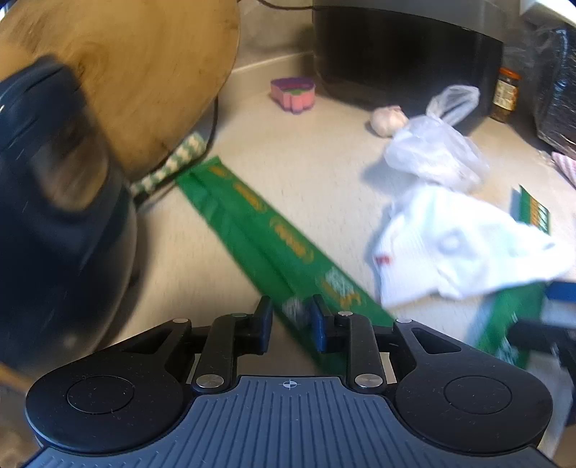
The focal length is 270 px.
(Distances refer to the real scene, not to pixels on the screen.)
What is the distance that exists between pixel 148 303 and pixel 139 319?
15 millimetres

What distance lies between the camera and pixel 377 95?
13.65 inches

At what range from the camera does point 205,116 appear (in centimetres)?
31.2

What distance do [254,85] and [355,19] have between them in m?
0.229

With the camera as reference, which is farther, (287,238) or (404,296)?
(287,238)

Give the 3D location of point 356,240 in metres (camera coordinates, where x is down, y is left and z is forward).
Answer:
(0.002, -0.054, 0.213)

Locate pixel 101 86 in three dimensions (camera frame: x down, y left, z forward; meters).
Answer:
(-0.161, 0.200, 0.200)

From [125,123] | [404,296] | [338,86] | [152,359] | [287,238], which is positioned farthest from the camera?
[338,86]

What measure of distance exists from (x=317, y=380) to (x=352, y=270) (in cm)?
14.0

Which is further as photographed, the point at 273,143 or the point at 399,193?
the point at 273,143

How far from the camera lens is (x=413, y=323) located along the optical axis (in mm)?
91

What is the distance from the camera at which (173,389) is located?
0.177ft

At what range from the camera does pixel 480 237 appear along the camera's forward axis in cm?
14.8

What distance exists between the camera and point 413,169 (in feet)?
0.667

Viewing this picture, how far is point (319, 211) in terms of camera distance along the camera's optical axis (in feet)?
0.778

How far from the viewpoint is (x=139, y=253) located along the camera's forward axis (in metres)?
0.220

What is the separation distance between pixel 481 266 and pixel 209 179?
0.247m

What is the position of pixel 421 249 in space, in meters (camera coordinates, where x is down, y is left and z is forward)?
(0.008, -0.090, 0.169)

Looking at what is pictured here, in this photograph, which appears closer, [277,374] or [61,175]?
[61,175]

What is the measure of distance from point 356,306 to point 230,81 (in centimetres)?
42.9

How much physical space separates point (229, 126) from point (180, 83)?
128 millimetres

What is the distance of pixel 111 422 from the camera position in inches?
1.51

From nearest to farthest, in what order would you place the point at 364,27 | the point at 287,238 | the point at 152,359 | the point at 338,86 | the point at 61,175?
the point at 152,359 → the point at 61,175 → the point at 287,238 → the point at 364,27 → the point at 338,86
